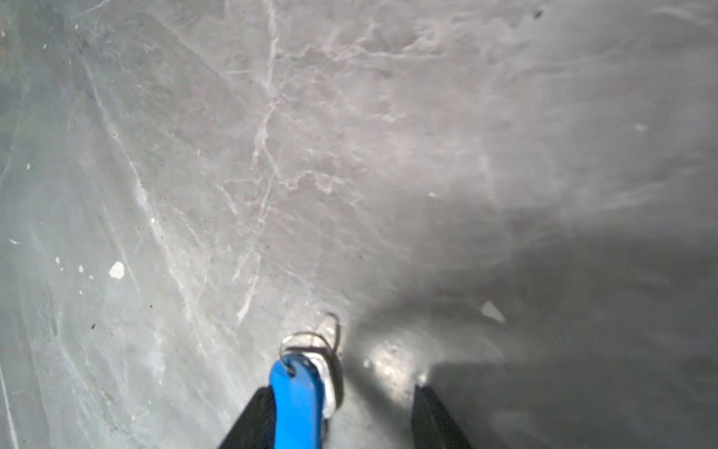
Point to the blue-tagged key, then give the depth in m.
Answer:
(295,435), 0.115 m

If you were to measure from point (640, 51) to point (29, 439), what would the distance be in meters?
0.35

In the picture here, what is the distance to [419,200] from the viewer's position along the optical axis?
0.332 ft

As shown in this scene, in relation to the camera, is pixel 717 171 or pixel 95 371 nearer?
pixel 717 171

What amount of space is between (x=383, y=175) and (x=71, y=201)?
0.631 ft

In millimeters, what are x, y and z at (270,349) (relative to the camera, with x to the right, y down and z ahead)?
(-33, 44, 125)

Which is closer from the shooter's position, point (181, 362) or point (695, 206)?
point (695, 206)

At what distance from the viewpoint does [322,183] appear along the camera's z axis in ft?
0.38

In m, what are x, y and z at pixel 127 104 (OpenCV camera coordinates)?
(-0.118, -0.057, 0.162)

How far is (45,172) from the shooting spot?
0.20 metres

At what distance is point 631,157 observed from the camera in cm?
8.0

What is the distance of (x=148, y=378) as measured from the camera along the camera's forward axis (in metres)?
0.16

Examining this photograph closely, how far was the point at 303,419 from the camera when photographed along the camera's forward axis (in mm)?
113

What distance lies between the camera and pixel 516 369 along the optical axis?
9.1 centimetres

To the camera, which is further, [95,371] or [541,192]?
[95,371]

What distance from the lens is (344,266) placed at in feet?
0.37

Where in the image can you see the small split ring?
(309, 340)

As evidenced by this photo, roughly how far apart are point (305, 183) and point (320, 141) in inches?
0.58

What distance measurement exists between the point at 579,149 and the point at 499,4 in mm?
42
